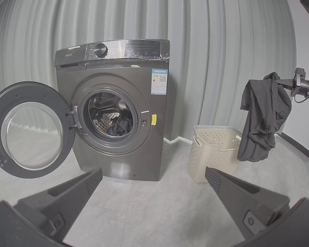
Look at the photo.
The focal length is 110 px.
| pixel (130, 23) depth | 71.1 centimetres |
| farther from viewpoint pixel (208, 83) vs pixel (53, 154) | pixel (208, 83) |
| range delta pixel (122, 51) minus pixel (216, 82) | -56.6 centimetres |
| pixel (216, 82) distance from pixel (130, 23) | 98.1 centimetres |
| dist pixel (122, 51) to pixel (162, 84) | 22.2 centimetres |
